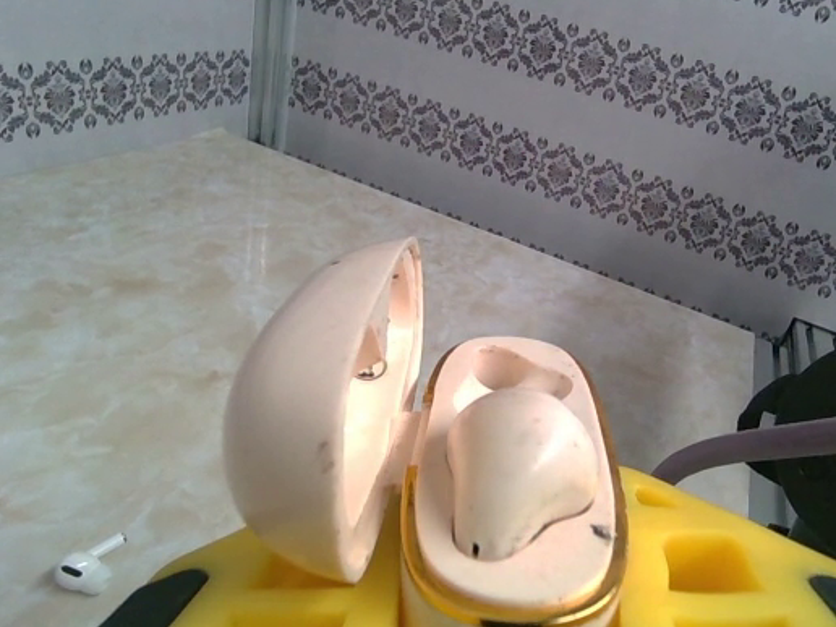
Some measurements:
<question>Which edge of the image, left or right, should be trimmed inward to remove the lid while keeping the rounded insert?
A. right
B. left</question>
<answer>B</answer>
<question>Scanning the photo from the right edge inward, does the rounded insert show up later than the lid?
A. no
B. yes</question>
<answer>A</answer>
